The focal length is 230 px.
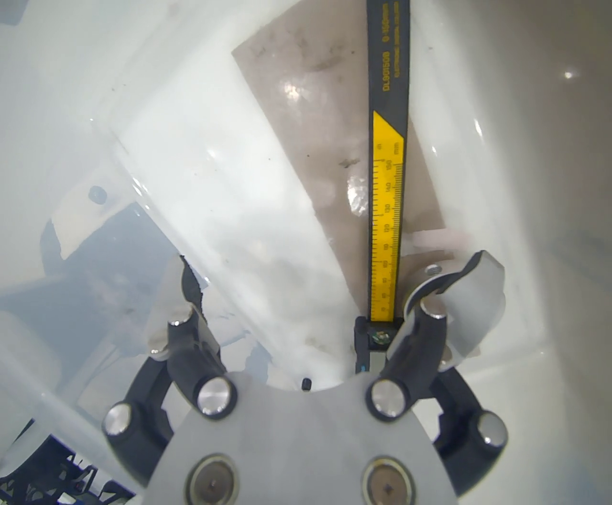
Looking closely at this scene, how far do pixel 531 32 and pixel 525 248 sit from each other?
0.089m

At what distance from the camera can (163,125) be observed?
0.113 metres

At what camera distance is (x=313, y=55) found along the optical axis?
0.296 ft

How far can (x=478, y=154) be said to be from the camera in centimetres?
9.4

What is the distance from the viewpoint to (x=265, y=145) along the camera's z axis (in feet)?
0.357

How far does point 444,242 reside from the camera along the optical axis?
0.368 feet

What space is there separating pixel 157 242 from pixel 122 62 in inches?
3.85

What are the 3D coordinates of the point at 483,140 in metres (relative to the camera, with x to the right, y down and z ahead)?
(0.074, -0.042, 0.092)

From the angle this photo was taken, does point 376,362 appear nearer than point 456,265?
No

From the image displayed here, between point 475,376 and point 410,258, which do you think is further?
point 475,376

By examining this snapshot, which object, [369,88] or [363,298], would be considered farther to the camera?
[363,298]

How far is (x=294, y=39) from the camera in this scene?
8.9 centimetres

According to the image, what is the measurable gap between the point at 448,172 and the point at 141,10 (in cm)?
15.5

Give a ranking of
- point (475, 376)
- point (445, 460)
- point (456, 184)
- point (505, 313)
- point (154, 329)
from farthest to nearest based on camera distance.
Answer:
point (475, 376), point (505, 313), point (456, 184), point (154, 329), point (445, 460)

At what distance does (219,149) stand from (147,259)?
0.095m

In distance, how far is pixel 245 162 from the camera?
114 mm

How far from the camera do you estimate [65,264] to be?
17.5 cm

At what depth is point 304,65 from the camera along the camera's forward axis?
0.303ft

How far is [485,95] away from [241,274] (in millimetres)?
147

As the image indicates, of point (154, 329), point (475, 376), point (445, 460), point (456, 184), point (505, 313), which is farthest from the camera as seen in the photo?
point (475, 376)

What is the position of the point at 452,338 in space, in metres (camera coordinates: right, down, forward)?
(0.054, 0.035, 0.082)

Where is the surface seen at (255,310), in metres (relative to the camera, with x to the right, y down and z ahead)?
(-0.033, 0.046, 0.154)
